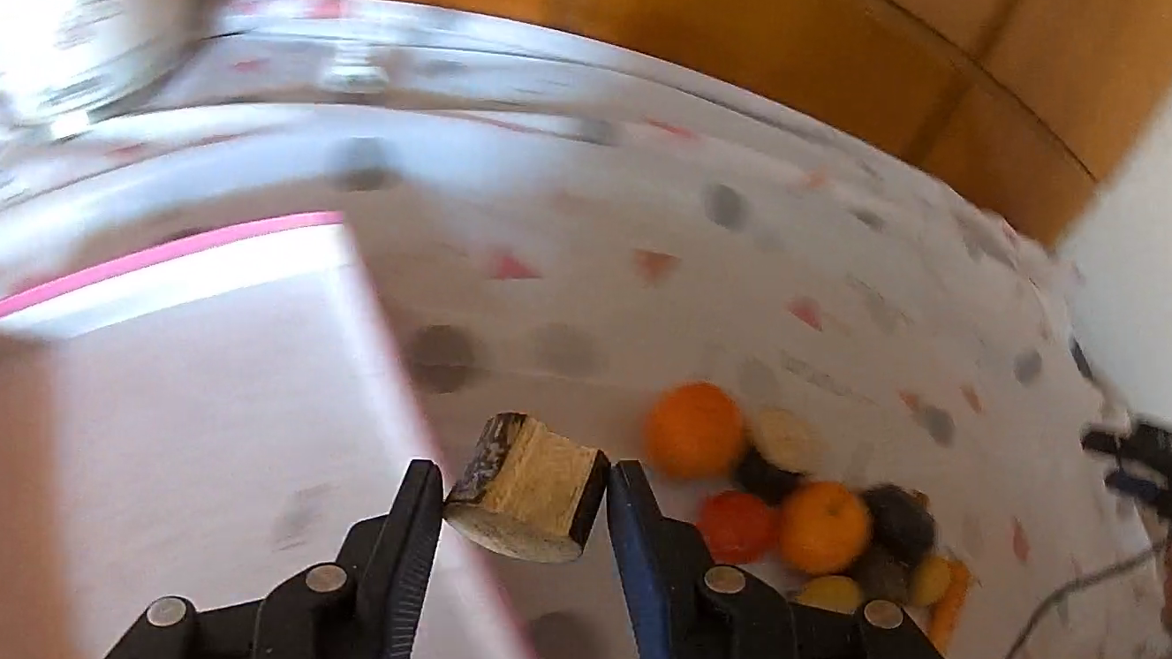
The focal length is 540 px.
**Could a parallel gripper set to 4.9 cm close around the cut fruit chunk at (527, 499)?
(A) Yes (B) No**
A

**Could you estimate how far the cut fruit chunk at (527, 499) is from the camera?
(A) 5.3 cm (B) 10.6 cm (C) 42.5 cm (D) 21.2 cm**
B

